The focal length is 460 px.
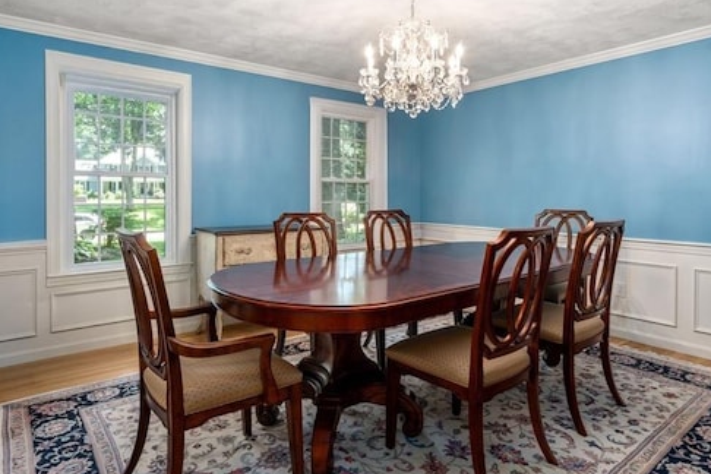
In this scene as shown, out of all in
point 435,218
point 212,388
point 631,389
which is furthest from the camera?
point 435,218

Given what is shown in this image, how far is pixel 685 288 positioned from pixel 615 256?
1480 millimetres

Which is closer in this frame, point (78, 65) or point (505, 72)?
point (78, 65)

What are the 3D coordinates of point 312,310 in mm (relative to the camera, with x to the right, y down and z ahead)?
(-150, 255, 1618)

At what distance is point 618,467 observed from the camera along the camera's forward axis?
1.98 meters

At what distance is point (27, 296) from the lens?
130 inches

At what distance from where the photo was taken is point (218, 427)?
2349 millimetres

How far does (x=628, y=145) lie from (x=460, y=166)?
1737mm

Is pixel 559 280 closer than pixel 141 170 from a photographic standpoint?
Yes

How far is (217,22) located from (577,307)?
2926mm

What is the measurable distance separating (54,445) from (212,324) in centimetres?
95

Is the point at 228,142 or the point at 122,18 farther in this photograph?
the point at 228,142

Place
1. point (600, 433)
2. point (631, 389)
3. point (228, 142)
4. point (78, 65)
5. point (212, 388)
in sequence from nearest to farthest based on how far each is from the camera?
point (212, 388)
point (600, 433)
point (631, 389)
point (78, 65)
point (228, 142)

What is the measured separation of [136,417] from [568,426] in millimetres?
2203

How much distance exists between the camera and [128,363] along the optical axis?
10.7 ft

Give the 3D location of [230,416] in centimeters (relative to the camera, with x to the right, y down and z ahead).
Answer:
(-66, 94, 249)

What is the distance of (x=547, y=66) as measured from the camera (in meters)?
4.09

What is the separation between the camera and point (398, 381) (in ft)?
6.90

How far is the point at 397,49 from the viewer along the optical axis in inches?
97.5

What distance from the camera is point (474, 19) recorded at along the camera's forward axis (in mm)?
3033

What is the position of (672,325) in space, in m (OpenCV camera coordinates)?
(2.41, 0.67, 3.47)

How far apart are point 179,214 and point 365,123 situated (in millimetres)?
2311

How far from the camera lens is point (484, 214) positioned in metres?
4.81
